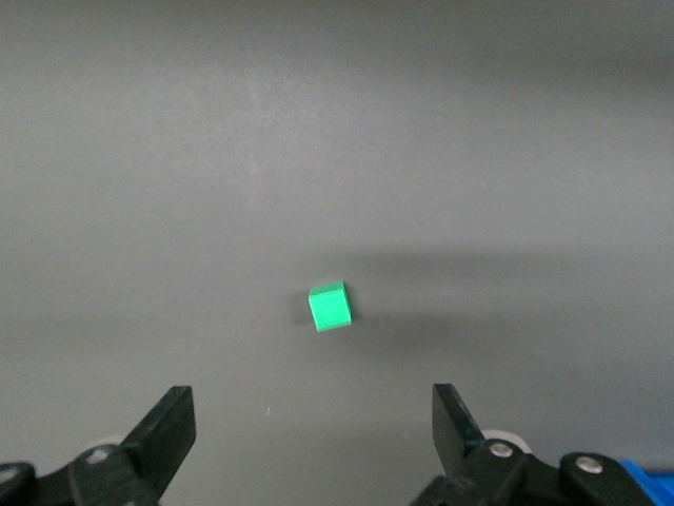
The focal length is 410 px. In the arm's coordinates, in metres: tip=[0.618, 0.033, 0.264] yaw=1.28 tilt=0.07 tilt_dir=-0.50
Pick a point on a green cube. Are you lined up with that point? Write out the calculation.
Green cube: at (329, 300)
Spot straight below the gripper: (334, 277)
Offset right in the image: about -0.004 m
Offset up in the image: about -0.017 m
Image right, in the arm's axes = (cos(yaw), sin(yaw)) = (cos(1.28), sin(1.28)) = (0.287, 0.958)
Image up, in the arm's axes = (-sin(yaw), cos(yaw)) = (-0.958, 0.287)
Move = offset right * image right + offset up * image up = -0.004 * (0.287, 0.958) + (-0.017) * (-0.958, 0.287) = (0.015, -0.009) m
New position = tip + move = (0.618, 0.033) + (0.015, -0.009) = (0.633, 0.024) m
Distance to move = sqrt(0.015^2 + (-0.009)^2) = 0.017 m
Lined up (within 0.02 m)? 0.017 < 0.02, so yes
